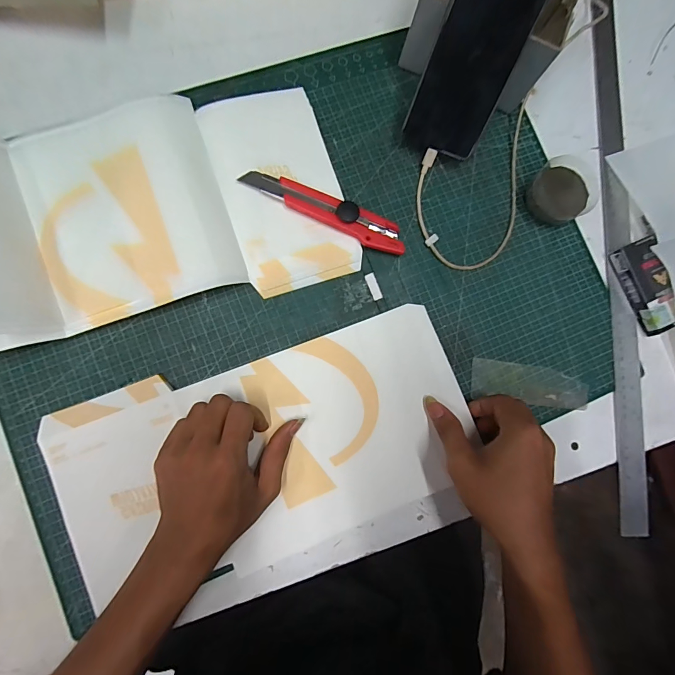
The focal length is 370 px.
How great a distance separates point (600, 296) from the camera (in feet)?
1.297

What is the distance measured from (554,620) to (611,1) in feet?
2.197

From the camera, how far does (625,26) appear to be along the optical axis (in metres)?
0.450

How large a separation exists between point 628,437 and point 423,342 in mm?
242

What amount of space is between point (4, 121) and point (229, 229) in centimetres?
23.4

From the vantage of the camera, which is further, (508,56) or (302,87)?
(302,87)

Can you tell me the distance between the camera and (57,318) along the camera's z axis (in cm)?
31.8

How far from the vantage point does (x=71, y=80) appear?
36.6cm

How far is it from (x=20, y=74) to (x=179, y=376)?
0.335 metres

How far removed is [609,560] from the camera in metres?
1.124

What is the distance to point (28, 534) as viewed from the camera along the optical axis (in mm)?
313

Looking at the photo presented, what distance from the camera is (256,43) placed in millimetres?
399

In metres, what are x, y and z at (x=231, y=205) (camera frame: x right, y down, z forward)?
(-0.101, -0.126, 0.350)

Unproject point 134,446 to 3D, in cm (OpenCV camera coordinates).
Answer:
(-17.7, 9.5, 32.0)

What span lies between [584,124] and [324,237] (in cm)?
34.2

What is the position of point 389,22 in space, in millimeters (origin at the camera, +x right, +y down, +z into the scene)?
(59, -353, 411)

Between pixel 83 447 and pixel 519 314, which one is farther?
pixel 519 314

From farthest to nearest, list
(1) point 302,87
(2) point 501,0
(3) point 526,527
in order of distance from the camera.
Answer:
1. (1) point 302,87
2. (2) point 501,0
3. (3) point 526,527

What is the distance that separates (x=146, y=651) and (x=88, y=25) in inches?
22.07

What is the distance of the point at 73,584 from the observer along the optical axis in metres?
0.315

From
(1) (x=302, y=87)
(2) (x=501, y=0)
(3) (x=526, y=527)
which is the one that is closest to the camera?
(3) (x=526, y=527)

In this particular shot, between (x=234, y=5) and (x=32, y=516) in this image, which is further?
(x=234, y=5)

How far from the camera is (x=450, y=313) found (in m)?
0.375
